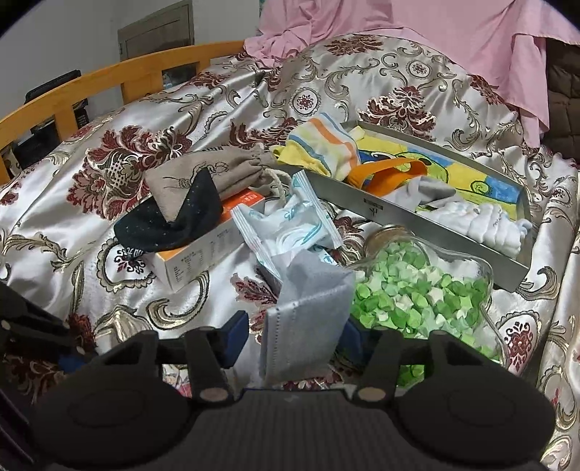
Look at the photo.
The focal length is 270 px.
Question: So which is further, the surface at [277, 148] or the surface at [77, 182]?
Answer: Farther: the surface at [277, 148]

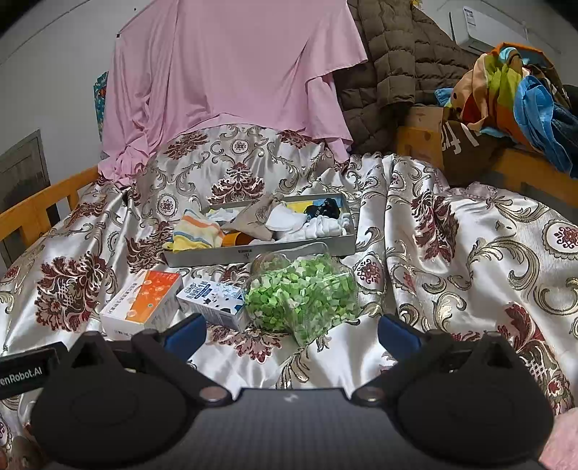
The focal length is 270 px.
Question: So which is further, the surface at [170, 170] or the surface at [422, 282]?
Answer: Farther: the surface at [170, 170]

